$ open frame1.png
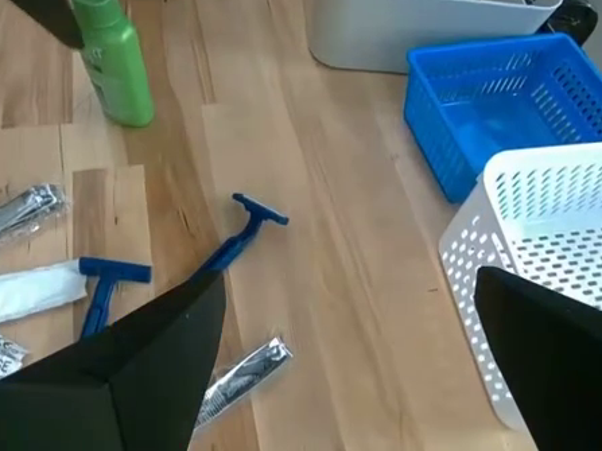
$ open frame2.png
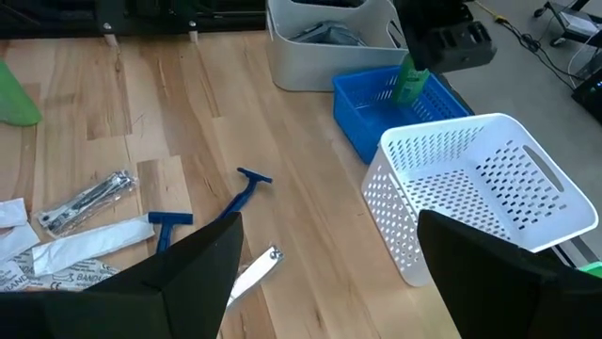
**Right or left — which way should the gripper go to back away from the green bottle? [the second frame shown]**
left

